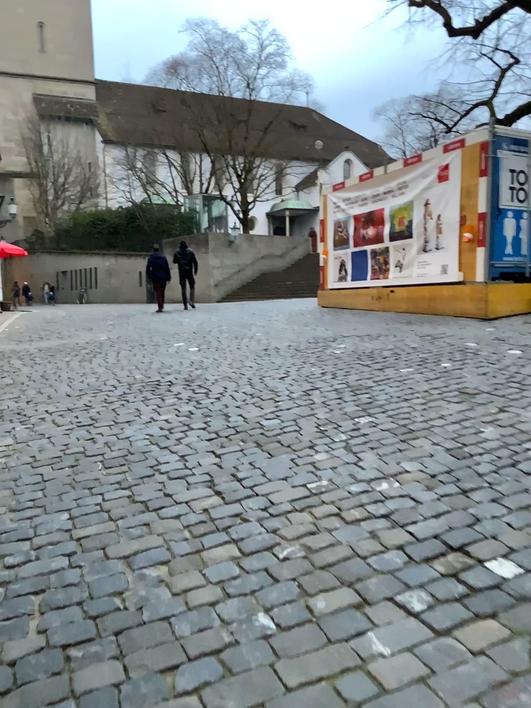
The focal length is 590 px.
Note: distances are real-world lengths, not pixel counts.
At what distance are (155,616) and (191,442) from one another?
1921 millimetres

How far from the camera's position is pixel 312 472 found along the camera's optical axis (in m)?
3.33

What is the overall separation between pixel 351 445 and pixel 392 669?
1.98 meters

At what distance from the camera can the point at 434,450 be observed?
3553 mm

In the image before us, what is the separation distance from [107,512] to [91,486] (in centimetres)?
38

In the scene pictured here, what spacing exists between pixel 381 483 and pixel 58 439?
7.63 feet

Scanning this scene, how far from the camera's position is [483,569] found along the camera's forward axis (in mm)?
2293

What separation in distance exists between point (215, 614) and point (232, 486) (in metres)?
1.12

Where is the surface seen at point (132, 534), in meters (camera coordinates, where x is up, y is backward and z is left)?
(-0.86, -2.69, 0.60)

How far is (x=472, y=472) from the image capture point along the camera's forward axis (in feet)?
10.5

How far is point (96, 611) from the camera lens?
2131 millimetres

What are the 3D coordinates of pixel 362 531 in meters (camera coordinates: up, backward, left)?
(-0.83, -2.64, -0.44)

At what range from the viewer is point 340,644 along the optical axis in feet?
6.27

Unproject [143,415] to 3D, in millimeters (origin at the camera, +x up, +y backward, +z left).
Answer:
(-546, -4672, 958)

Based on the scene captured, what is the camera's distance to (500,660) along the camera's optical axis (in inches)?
71.1

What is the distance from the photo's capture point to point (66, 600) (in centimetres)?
220

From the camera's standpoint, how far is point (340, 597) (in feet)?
7.11
